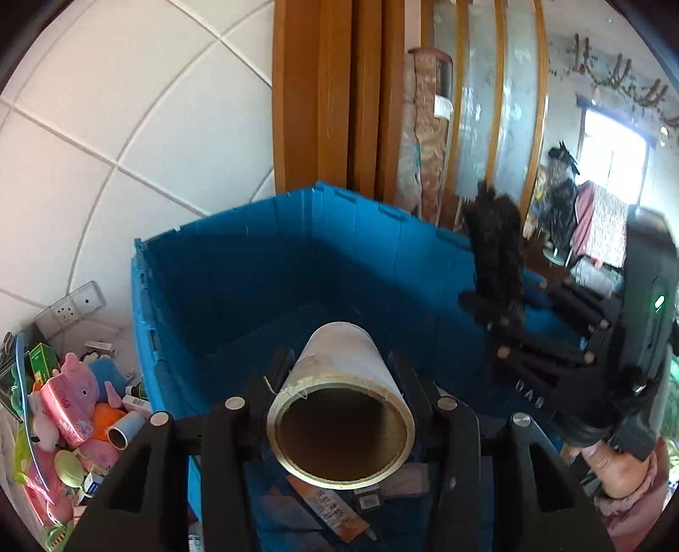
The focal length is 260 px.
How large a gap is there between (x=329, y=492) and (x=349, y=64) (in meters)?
0.874

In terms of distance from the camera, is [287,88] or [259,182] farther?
[259,182]

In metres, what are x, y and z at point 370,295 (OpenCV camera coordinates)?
(0.057, 0.016, 0.461)

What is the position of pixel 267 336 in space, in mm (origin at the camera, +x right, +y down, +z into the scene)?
(-159, 110, 565)

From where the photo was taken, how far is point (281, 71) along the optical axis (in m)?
0.449

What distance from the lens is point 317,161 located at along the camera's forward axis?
653 mm

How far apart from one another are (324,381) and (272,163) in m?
0.748

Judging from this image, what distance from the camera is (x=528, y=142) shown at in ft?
2.413

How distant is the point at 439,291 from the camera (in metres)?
0.338

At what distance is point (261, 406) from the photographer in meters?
0.083

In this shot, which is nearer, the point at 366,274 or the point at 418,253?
the point at 418,253

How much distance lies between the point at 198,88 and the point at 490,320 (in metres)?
0.724

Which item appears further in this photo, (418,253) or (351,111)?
(351,111)

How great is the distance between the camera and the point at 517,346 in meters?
0.142

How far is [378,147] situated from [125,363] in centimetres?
96.7

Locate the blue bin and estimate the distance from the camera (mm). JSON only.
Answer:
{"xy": [263, 272], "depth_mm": 527}

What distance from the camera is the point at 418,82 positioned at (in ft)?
2.421

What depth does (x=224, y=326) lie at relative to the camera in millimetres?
518
